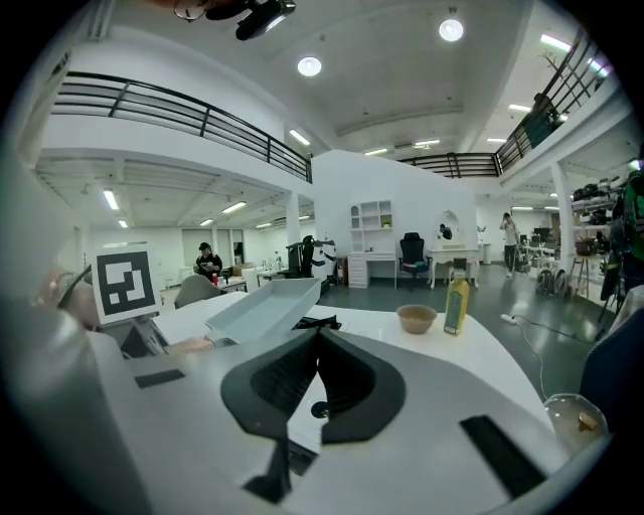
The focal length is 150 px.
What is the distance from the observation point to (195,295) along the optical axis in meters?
1.267

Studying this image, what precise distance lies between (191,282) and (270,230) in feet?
20.403

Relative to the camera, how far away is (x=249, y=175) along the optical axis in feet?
7.970

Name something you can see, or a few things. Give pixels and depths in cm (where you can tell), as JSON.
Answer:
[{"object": "small bowl", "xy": [418, 319]}, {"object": "pan", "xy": [264, 307]}, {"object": "yellow bottle", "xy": [458, 303], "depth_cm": 29.6}]

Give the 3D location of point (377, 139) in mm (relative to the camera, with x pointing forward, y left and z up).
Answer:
(5658, -2514, 5257)

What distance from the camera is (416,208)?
9.520ft

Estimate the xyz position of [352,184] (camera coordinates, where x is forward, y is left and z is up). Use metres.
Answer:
(3.486, -0.743, 1.732)

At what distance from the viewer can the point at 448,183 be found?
8.256ft

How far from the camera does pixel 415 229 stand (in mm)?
2951

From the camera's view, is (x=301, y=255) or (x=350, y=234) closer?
(x=301, y=255)

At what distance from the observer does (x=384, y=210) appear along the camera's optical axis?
316.6 centimetres

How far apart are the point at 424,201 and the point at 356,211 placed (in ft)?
5.028

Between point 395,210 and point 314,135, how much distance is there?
3.934 metres

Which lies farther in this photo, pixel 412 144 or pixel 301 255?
pixel 412 144

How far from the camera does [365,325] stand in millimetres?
447

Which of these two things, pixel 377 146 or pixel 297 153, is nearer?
pixel 297 153

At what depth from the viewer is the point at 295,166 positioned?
13.214 feet

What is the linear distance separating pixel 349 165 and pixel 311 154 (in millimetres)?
1726
